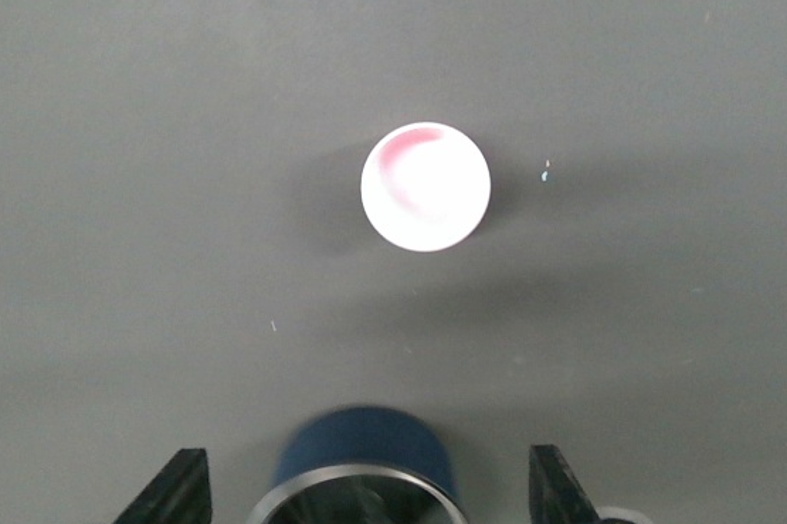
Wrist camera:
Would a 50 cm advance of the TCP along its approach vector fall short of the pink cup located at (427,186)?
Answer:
no
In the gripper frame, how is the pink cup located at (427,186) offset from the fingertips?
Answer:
right 2.5 cm, up 10.6 cm, forward 24.4 cm
